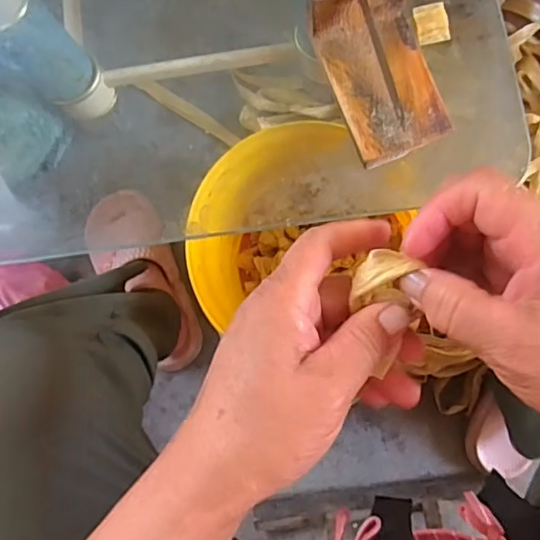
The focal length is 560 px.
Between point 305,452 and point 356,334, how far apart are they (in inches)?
1.97

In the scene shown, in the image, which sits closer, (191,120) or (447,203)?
(447,203)

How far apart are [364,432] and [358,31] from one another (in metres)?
0.572

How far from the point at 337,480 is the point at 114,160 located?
0.546 m

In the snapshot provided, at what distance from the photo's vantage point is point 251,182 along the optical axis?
0.622 meters

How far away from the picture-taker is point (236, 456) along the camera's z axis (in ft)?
0.727

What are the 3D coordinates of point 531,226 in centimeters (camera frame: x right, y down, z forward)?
(9.9, -1.7, 20.3)

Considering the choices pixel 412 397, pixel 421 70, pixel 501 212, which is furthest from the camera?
pixel 421 70

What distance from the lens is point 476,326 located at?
0.706ft

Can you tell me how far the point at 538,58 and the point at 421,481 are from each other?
0.620 metres

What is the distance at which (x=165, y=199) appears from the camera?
2.765 ft

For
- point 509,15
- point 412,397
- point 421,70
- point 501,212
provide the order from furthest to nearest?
point 509,15 > point 421,70 > point 412,397 > point 501,212

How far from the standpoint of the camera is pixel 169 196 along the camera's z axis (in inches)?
33.16

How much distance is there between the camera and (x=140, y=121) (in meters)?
0.836

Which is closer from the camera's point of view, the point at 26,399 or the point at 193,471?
the point at 193,471

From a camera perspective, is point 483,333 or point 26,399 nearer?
point 483,333

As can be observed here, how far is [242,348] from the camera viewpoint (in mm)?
234

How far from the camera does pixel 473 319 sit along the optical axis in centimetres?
21.6

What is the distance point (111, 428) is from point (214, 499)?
0.635 ft

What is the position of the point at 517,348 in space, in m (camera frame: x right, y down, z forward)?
(0.093, 0.029, 0.206)

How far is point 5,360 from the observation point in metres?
0.373

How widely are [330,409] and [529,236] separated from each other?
10.2cm

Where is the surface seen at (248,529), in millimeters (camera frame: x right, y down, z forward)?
(-24, 336, 785)
